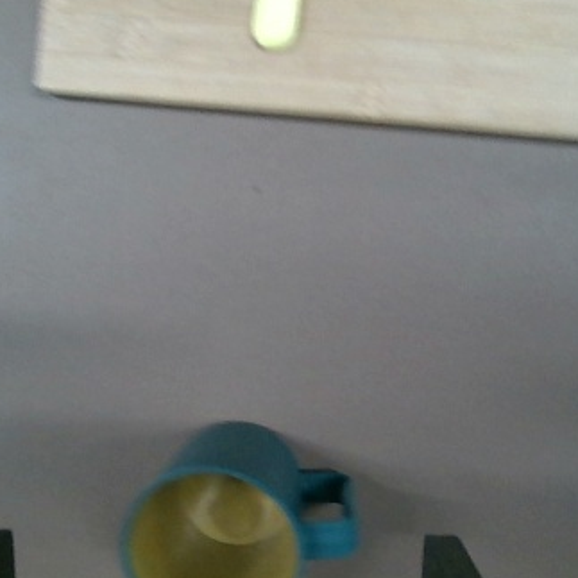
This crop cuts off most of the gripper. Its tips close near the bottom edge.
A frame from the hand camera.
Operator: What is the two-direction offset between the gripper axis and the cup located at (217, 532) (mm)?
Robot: left: 15; down: 79
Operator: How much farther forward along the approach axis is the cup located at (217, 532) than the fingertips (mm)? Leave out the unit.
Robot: 211
